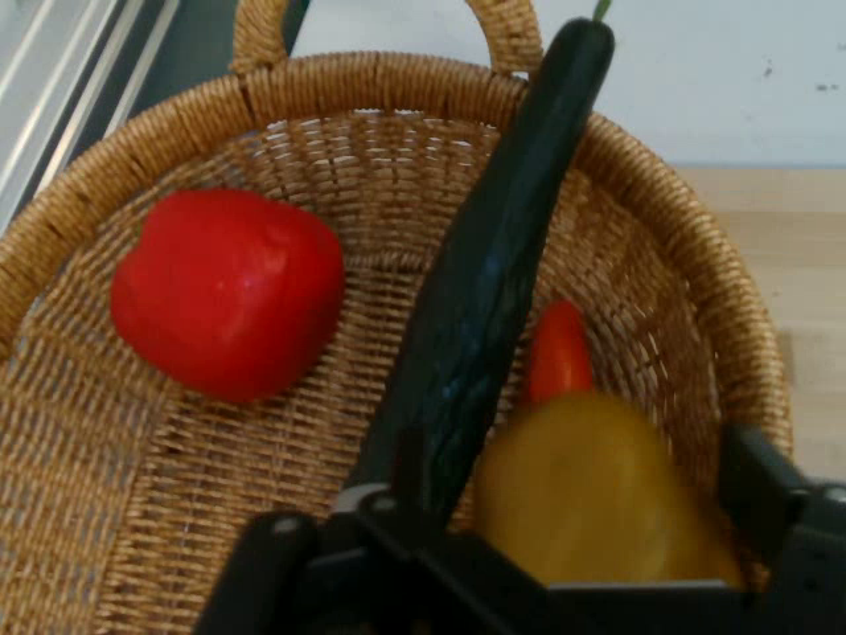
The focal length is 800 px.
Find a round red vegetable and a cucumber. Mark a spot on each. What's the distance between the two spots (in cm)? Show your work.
Round red vegetable: pixel (228, 294), depth ≈ 25.3 cm
Cucumber: pixel (473, 300), depth ≈ 22.8 cm
Difference in the image plane ≈ 7.6 cm
Depth difference = 25.3 − 22.8 = 2.5 cm
Total distance = √(difference in the image plane² + depth difference²) = √(7.6² + 2.5²) = 8.0 cm
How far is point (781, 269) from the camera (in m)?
0.31
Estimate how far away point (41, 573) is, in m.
0.28
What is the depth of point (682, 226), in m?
0.24
